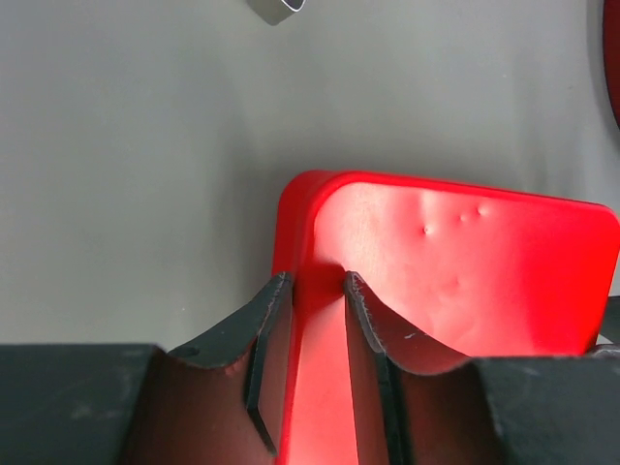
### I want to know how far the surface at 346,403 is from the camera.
~158 mm

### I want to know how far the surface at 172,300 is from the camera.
~183 mm

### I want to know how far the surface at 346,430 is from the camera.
~161 mm

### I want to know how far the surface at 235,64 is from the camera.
~174 mm

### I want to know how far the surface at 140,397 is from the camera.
~35 mm

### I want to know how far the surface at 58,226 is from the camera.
~158 mm

